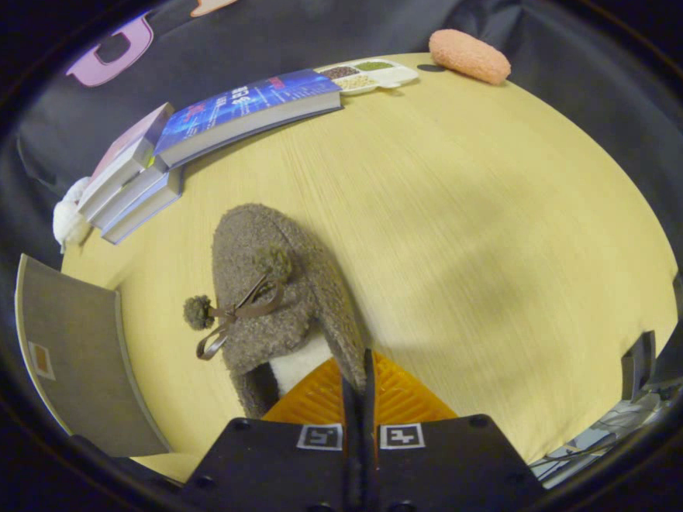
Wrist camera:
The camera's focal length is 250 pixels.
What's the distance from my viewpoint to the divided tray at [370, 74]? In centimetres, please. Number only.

33.8

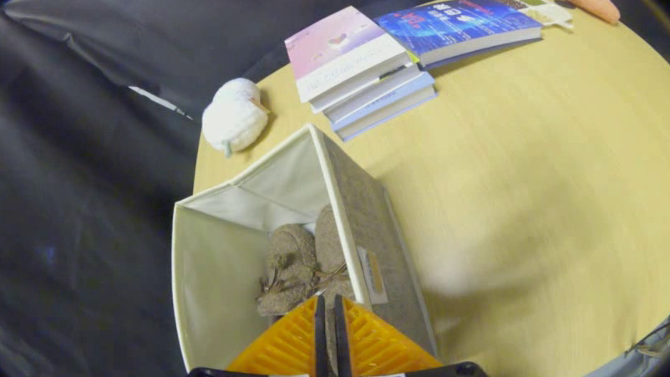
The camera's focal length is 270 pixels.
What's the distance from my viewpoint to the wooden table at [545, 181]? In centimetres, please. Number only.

24.6

